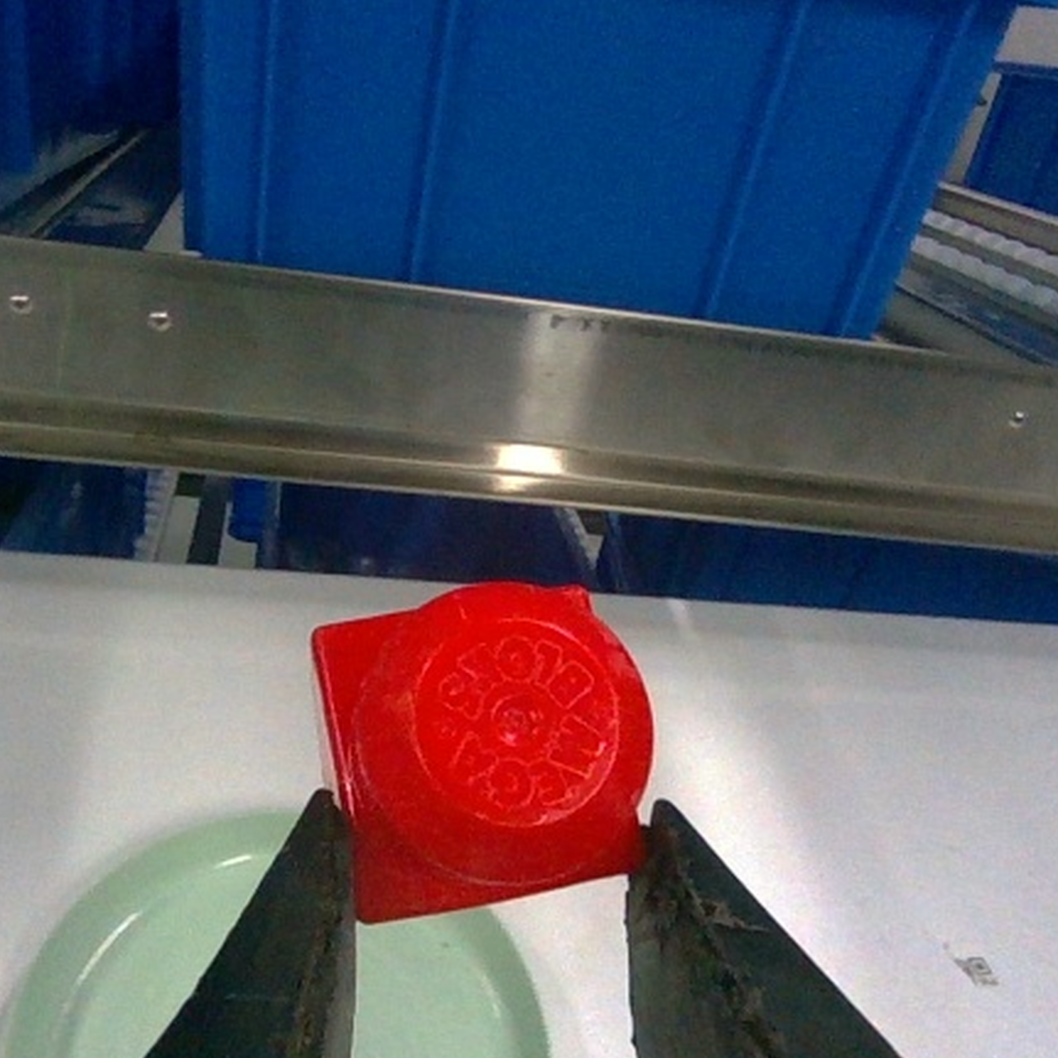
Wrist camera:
> I'm curious how wide the red block seen at column 487, row 752 is.
I'd estimate 3.2cm.
> which of the green plate seen at column 428, row 1044 and the red block seen at column 487, row 752 does the camera see from farther away
The green plate is further.
